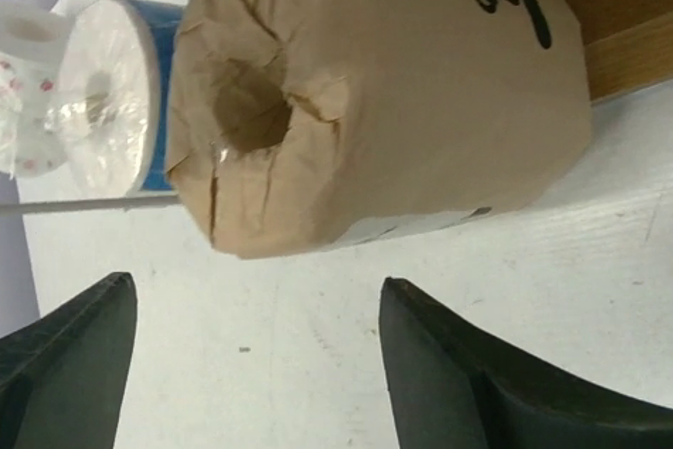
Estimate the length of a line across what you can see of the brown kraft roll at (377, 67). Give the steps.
Physical size ≈ 14.1 cm
Opposite edges: (170, 97), (581, 38)
Size in pixels = √((581 − 170)² + (97 − 38)²) = 415 px
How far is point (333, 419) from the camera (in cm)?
35.4
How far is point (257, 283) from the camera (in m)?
0.399
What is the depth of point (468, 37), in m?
0.169
